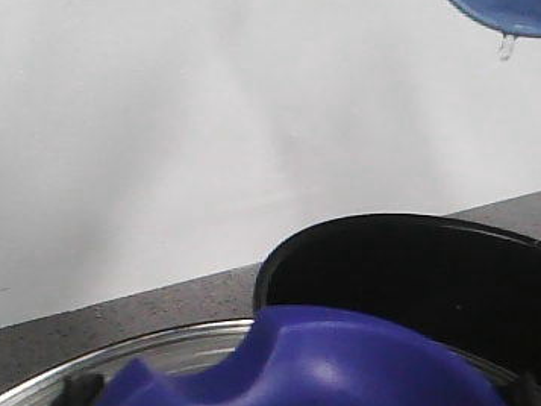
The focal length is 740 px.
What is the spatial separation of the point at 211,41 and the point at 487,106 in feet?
0.952

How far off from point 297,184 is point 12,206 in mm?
202

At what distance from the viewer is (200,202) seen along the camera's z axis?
49.2cm

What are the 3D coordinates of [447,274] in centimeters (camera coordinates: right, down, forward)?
(8.6, 3.5, 35.6)

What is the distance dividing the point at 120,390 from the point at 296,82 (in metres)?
0.418

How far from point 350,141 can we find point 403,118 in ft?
0.176

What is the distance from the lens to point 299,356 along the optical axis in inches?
3.65

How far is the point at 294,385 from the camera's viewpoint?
90 millimetres

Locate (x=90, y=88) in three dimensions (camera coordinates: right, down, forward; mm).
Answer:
(-97, -62, 410)

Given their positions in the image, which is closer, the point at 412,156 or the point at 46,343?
the point at 46,343

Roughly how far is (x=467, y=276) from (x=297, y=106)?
195 millimetres

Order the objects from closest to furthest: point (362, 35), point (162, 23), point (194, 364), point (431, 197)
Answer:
point (194, 364) < point (162, 23) < point (362, 35) < point (431, 197)

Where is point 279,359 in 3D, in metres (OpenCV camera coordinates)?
(0.001, 0.019, 0.092)

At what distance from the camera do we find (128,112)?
431mm

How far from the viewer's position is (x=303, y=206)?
1.813ft

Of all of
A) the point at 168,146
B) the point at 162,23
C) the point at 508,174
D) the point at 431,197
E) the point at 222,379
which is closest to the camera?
the point at 222,379

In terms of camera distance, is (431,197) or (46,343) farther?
(431,197)

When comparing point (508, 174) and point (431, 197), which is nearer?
point (431, 197)

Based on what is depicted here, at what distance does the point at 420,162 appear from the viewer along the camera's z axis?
2.005 feet

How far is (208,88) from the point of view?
0.454 meters

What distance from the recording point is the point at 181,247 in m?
0.502

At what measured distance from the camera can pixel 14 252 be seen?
1.412 ft

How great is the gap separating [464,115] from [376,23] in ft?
0.483
